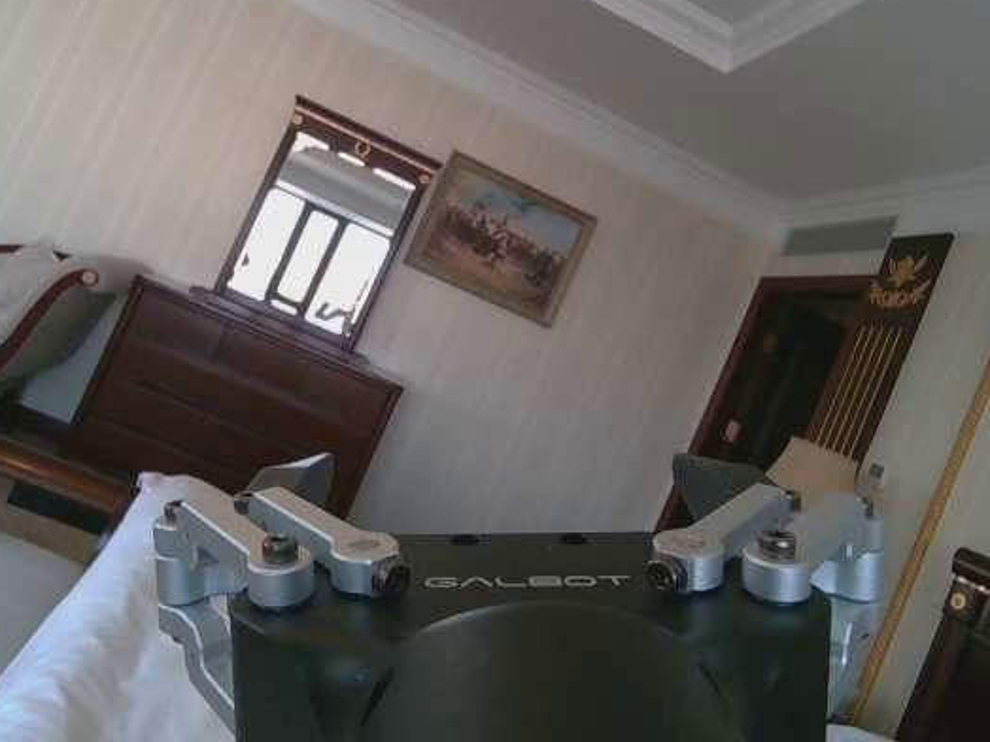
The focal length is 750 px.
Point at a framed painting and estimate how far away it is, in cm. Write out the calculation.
Position in the image: (501, 240)
Endpoints: (427, 205), (573, 271)
Apparent size = sqrt((573 - 427)^2 + (271 - 205)^2) = 160 px
True size: about 80.5 cm
Distance = focal length * true size / apparent size = 750 * 80.5 / 160 = 377.3 cm
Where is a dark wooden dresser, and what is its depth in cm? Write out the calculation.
Position in the image: (203, 391)
Endpoints: (103, 360), (366, 470)
Apparent size = sqrt((366 - 103)^2 + (470 - 360)^2) = 285 px
True size: about 113.8 cm
Distance = focal length * true size / apparent size = 750 * 113.8 / 285 = 299.5 cm
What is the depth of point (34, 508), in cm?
267.8
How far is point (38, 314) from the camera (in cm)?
264.3
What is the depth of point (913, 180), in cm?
304.1
